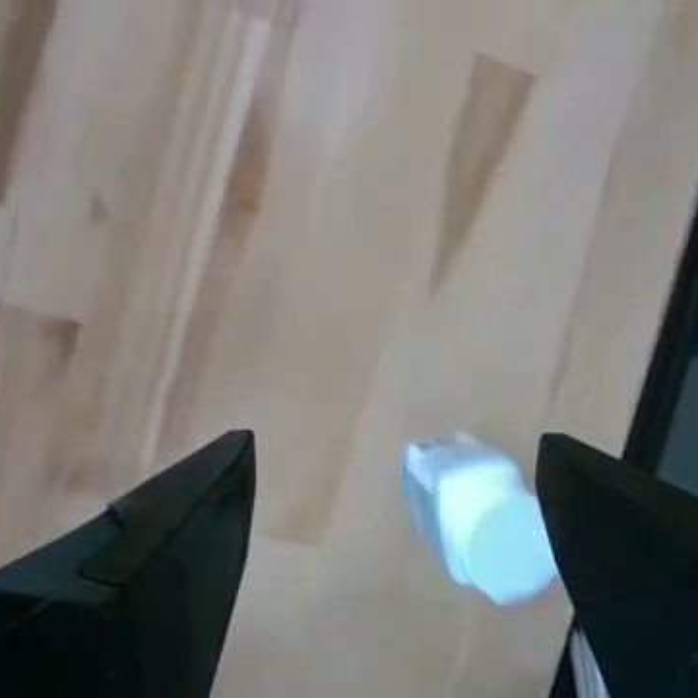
<question>left/right + up/down from the tool axis to the white cap</question>
<answer>47 mm right and 92 mm down should do it.</answer>
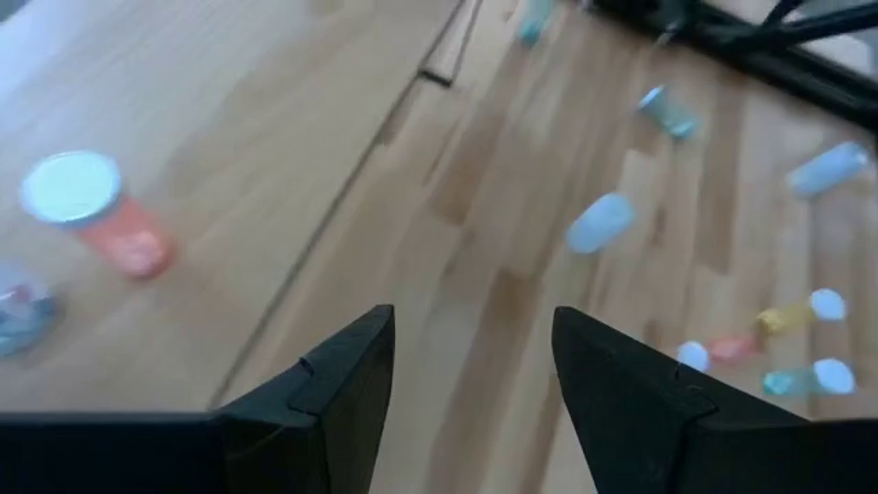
<question>left/right + up/down from the tool axis to the white cap @ (837, 382)</question>
<answer>299 mm right and 159 mm down should do it.</answer>
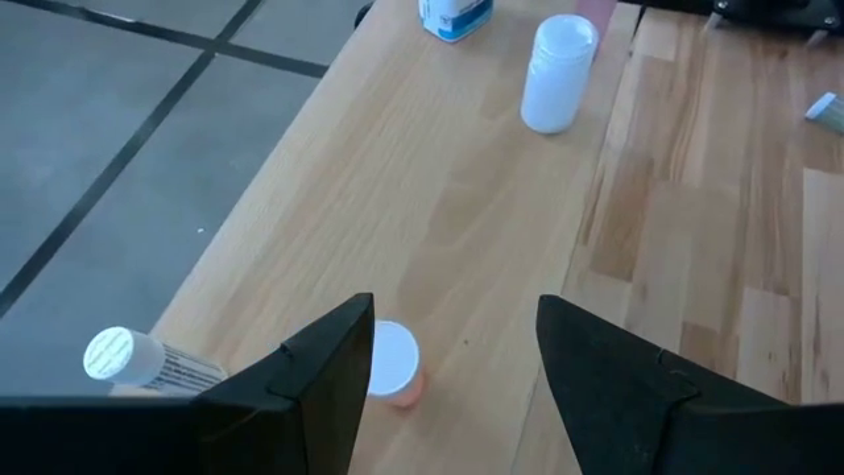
<question>left/right + up/down from the tool axis to the white bottle @ (567, 33)</question>
<answer>66 mm right and 82 mm up should do it.</answer>
